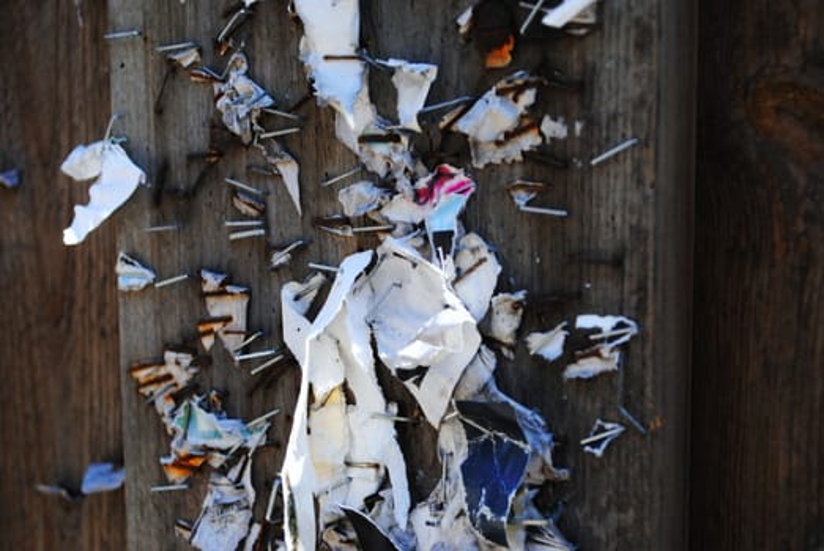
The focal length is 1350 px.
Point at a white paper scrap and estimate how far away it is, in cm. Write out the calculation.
Location: (103, 188)
Opposite edges: (74, 244), (115, 144)
Apparent size = sqrt((115 - 74)**2 + (244 - 144)**2) = 108 px
Physical size ~ 3.0 cm
Depth = focal length * physical size / apparent size = 1350 * 3.0 / 108 = 37.5 cm
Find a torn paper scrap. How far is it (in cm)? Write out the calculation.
Location: (421, 326)
Opposite edges: (389, 238), (438, 424)
Apparent size = sqrt((438 - 389)**2 + (424 - 238)**2) = 192 px
Physical size ~ 4.7 cm
Depth = focal length * physical size / apparent size = 1350 * 4.7 / 192 = 33.0 cm
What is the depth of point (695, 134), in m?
0.324
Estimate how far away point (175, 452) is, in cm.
36.7
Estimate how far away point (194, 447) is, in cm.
36.4
